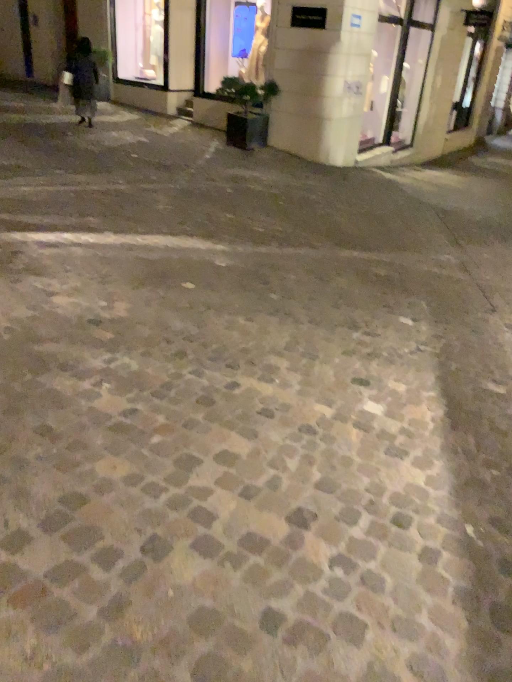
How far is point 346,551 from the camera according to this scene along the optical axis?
5.89ft

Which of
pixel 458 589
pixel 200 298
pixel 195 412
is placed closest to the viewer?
pixel 458 589

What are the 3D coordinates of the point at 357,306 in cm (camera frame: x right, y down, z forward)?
(74, -20, 409)

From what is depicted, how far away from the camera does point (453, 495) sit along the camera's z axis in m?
2.14

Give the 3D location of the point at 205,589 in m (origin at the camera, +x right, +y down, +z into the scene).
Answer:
(-0.14, 0.72, 1.59)

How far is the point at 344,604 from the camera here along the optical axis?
1.60m

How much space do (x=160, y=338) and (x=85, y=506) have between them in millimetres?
1381

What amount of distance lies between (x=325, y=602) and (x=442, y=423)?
1295mm

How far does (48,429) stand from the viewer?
2.21 m

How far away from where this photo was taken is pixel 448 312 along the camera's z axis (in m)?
4.25

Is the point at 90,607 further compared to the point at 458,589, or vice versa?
the point at 458,589

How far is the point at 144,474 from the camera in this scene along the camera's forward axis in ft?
6.64

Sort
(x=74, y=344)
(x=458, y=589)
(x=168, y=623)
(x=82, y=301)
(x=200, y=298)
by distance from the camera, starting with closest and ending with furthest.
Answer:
(x=168, y=623), (x=458, y=589), (x=74, y=344), (x=82, y=301), (x=200, y=298)

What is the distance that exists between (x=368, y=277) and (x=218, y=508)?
3.28 metres

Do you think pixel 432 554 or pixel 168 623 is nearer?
pixel 168 623

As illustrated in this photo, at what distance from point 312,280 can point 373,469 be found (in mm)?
2471

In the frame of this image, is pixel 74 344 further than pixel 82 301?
No

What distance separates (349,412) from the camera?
8.64ft

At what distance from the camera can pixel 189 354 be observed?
117 inches

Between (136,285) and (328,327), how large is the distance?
1322 millimetres

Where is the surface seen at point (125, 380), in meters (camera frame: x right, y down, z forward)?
(-0.60, 0.22, 2.63)

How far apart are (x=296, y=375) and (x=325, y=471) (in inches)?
31.6

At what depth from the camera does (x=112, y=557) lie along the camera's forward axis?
165cm
